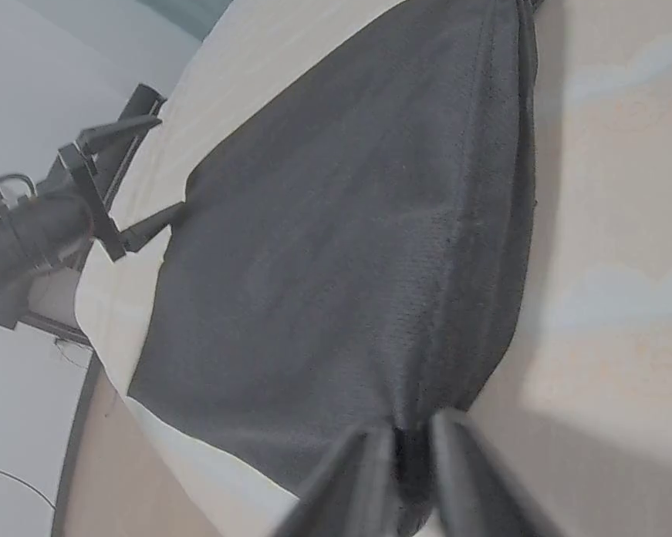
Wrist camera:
Given pixel x=119, y=323 and pixel x=274, y=338, the farther one from the lens is pixel x=119, y=323.
Pixel x=187, y=457 is at a depth of 23.5cm.
Of pixel x=113, y=111 and pixel x=198, y=276, the one in front from the camera's view is pixel x=198, y=276.
The distance from the camera to pixel x=96, y=11 is 200.1cm.
The distance between the lens and pixel x=639, y=256 is 8.4cm.
The vector from pixel x=187, y=457 to pixel x=119, y=323 has a length of 30.8cm.
